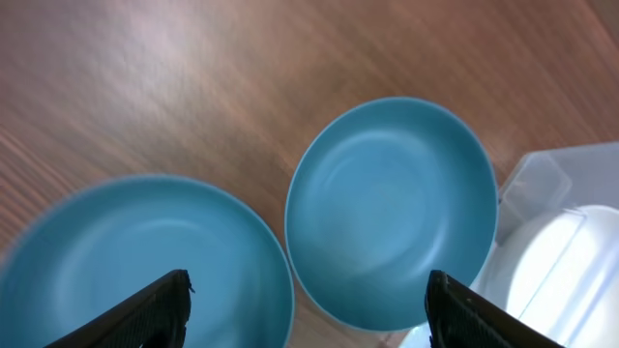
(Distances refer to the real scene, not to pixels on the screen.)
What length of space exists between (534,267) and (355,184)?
21.1cm

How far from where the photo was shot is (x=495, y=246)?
1.099 ft

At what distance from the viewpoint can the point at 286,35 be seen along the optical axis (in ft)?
0.903

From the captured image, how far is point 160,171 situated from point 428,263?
0.262 meters

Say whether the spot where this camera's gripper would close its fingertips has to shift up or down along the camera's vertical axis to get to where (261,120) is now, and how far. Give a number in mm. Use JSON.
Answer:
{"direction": "up", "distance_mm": 81}

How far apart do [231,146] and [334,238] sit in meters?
0.126

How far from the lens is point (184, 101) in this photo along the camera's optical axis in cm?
25.8

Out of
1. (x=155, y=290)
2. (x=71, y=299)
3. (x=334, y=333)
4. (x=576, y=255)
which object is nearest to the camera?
(x=155, y=290)

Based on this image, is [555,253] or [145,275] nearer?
[145,275]

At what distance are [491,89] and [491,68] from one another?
0.073 feet

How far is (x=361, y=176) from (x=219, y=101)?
14.4 cm

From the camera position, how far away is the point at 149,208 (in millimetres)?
250

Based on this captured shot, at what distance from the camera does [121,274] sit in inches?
9.82

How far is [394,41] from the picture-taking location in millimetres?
301

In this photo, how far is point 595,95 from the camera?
1.217 feet

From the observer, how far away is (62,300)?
23.5 centimetres

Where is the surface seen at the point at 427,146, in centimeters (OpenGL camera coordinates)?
(11.2, 2.7, -30.1)

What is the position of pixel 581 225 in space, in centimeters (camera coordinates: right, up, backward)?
(28.1, -5.3, -32.2)

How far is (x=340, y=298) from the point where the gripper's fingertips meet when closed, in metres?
0.201

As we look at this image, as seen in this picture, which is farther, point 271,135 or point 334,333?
point 334,333

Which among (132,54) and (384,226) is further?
(384,226)

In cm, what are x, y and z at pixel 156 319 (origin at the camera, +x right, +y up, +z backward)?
(-3.7, -3.5, -7.5)

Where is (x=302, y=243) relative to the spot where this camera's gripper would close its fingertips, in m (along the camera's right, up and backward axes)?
(-0.007, -0.027, -0.186)

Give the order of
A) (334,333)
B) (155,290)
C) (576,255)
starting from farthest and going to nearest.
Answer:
(576,255) > (334,333) > (155,290)

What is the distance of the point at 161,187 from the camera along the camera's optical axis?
0.780 ft

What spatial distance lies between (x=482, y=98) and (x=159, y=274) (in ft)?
1.165

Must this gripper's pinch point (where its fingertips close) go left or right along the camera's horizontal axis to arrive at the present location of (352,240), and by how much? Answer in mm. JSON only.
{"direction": "right", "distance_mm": 41}
